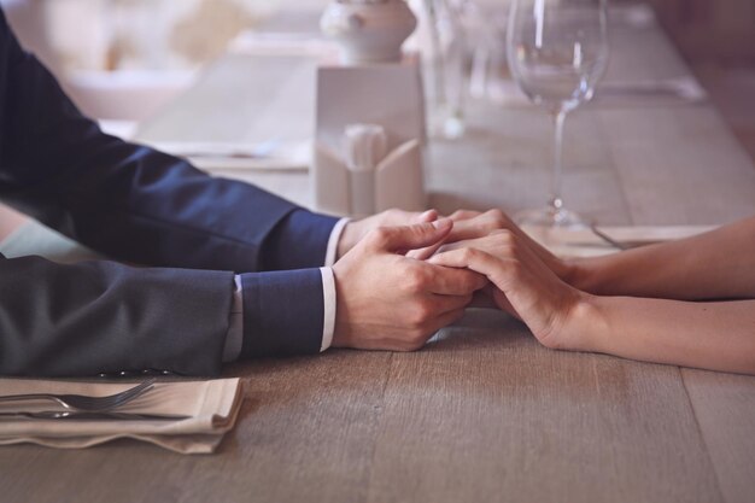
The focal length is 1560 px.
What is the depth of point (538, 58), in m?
1.69
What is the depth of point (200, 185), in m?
1.71
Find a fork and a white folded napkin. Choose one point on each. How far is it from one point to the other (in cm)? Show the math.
Fork: pixel (621, 243), depth ≈ 168.2 cm
White folded napkin: pixel (616, 233), depth ≈ 171.6 cm
Gap across the image ≈ 1.1 cm
Depth gap = 171.6 - 168.2 = 3.4 cm
Straight-line distance = √(gap across the image² + depth gap²) = √(1.1² + 3.4²) = 3.6 cm
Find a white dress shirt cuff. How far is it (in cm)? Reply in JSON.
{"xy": [328, 306], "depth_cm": 143.3}
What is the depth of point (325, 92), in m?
1.84
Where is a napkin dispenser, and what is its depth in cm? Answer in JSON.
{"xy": [369, 139], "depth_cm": 179.4}
